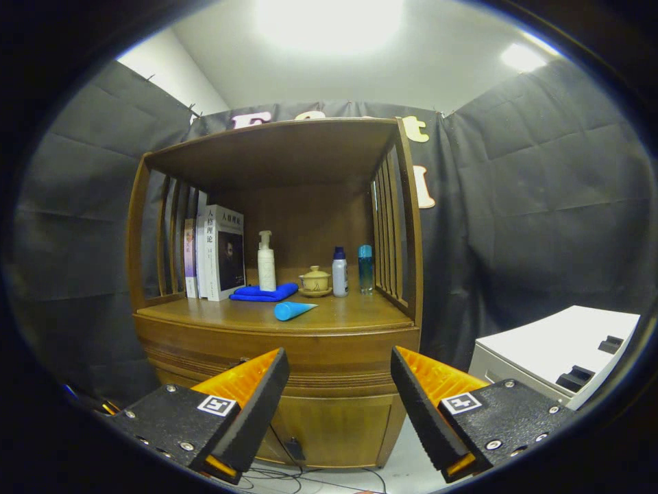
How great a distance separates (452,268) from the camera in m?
1.049

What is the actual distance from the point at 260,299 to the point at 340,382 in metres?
0.294

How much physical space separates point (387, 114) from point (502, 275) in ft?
4.466

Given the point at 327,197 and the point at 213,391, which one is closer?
the point at 213,391

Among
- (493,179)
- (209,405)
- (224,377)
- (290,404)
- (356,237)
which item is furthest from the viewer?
(493,179)

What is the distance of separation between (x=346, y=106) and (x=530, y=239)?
59.72 inches

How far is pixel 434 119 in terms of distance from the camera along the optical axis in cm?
121.4

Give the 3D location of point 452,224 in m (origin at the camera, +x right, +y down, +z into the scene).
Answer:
(0.661, -0.144, 1.074)

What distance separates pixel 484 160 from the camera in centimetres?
87.4

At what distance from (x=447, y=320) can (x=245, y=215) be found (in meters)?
1.123

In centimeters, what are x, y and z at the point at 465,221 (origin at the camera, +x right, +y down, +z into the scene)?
(70.4, -15.7, 100.5)

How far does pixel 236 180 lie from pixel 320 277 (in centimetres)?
39.1

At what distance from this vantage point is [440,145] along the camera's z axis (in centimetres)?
114.6

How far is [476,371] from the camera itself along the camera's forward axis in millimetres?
360

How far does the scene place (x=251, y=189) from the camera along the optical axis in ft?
2.196

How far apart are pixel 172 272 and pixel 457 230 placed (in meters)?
1.241

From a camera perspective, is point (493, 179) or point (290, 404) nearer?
point (290, 404)

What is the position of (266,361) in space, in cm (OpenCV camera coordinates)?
(-4.0, 8.3, 12.2)

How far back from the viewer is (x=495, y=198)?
82.9 cm

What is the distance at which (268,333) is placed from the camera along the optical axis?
298 millimetres

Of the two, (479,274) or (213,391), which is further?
(479,274)

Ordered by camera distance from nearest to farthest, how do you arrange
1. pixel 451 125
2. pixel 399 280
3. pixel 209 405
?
pixel 209 405 → pixel 399 280 → pixel 451 125

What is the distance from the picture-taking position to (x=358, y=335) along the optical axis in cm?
28.5
